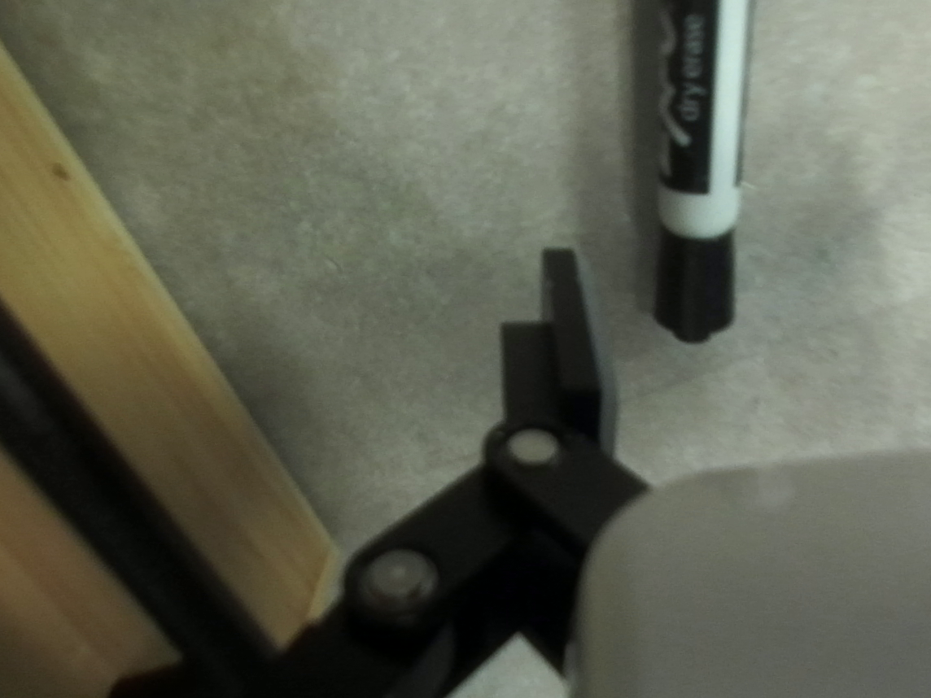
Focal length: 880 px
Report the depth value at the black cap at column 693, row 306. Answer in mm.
195 millimeters
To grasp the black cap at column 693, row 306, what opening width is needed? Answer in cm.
1.7 centimeters
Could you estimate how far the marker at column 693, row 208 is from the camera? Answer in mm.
182 millimeters
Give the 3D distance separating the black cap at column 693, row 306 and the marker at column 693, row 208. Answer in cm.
2.4 centimeters
